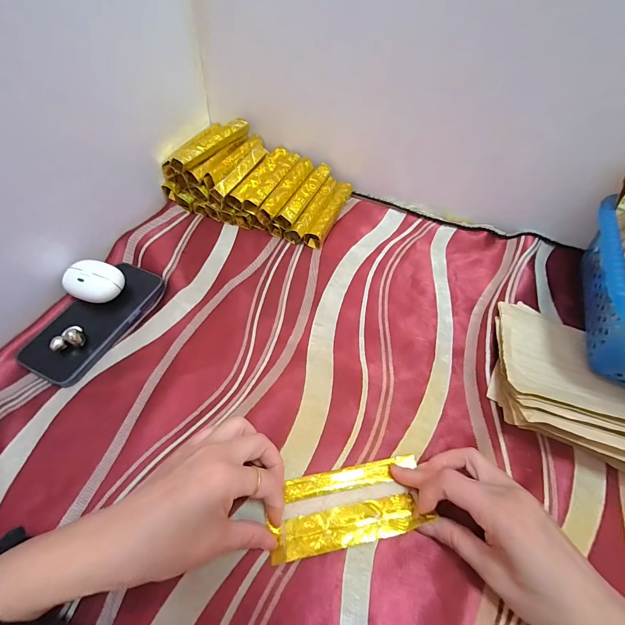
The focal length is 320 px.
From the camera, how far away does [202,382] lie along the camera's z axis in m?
0.311

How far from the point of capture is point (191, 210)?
0.460 m

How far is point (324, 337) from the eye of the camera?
34.7 cm

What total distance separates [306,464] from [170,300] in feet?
0.752

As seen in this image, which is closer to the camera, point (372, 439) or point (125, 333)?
point (372, 439)

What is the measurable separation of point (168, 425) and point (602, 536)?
0.361 metres

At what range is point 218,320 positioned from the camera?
1.173ft

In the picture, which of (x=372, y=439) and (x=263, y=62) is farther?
(x=263, y=62)

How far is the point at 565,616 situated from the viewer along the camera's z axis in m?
0.181

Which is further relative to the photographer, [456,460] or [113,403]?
[113,403]

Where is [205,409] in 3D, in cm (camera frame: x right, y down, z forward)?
(-9.9, 9.0, 29.8)

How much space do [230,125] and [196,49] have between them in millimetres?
104

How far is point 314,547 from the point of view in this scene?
23.6 centimetres

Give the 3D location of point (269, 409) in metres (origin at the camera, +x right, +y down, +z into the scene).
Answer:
(-0.040, 0.090, 0.298)

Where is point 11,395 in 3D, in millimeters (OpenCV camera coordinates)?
(-277, 77, 295)

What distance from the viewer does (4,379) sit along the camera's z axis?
30.2 cm

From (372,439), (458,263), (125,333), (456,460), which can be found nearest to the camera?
(456,460)

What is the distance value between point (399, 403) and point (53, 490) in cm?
29.8

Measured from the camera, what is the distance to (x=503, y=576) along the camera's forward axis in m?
0.201

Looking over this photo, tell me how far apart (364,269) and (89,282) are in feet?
1.018

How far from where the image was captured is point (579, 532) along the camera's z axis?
0.793ft

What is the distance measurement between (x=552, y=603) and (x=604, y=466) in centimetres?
14.6

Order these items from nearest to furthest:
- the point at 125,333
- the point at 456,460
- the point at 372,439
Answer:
the point at 456,460
the point at 372,439
the point at 125,333
